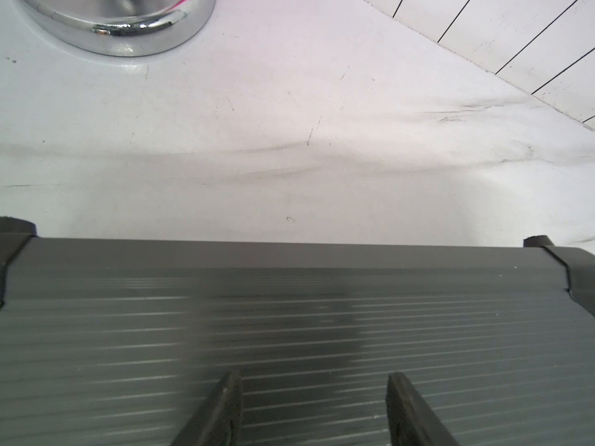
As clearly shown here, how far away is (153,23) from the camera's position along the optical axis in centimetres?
21.2

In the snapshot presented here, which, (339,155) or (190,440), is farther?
(339,155)

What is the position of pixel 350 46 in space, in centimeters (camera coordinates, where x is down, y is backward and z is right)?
(-15.9, -26.9, 5.1)

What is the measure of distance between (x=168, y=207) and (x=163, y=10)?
0.14m

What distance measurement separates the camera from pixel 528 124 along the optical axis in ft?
1.02

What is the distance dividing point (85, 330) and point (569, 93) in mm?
479

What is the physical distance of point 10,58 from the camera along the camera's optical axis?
0.19m

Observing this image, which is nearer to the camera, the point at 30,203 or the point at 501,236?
the point at 30,203

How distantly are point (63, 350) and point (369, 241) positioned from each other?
19.7 centimetres

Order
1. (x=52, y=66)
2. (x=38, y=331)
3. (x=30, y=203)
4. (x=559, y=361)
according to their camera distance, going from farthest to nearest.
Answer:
1. (x=52, y=66)
2. (x=30, y=203)
3. (x=559, y=361)
4. (x=38, y=331)

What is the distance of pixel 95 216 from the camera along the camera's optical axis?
7.32 inches

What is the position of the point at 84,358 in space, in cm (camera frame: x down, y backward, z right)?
(4.9, -10.4, -8.2)

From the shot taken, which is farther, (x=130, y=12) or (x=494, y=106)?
(x=494, y=106)

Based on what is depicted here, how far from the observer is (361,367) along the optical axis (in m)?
0.13

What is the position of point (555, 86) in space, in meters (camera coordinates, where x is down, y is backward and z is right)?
(-0.145, -0.313, 0.293)

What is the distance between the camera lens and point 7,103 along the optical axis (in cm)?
18.7

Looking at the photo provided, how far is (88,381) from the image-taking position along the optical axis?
10.3 cm

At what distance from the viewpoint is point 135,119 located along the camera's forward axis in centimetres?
20.5

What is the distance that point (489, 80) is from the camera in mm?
313

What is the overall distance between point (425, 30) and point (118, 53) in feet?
0.99

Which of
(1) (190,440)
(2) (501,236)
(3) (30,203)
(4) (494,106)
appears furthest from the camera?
(4) (494,106)

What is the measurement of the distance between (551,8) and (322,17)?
0.22 m
